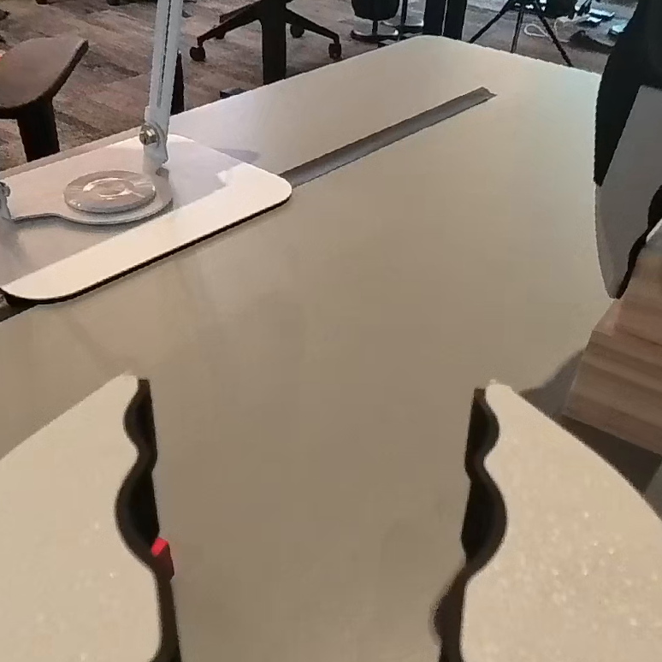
Distance of point (86, 468) from the lens?
That's 96 millimeters.
How far away does point (404, 58) sit from the point where this was shot?
I'd estimate 836 millimeters.
Who's closer to the camera, point (575, 498) or point (265, 398)?
Closer: point (575, 498)
From this vantage point, how far off is point (594, 346)?
About 316 millimeters from the camera.
Which is the more distant of point (144, 574) and point (569, 113)?
Point (569, 113) is deeper.
Taking depth into account, what's the distance between point (265, 398) and point (86, 468)?
About 247 millimeters apart.
In the actual world, point (575, 498) is how far from point (404, 58)?
Close to 809 millimeters.
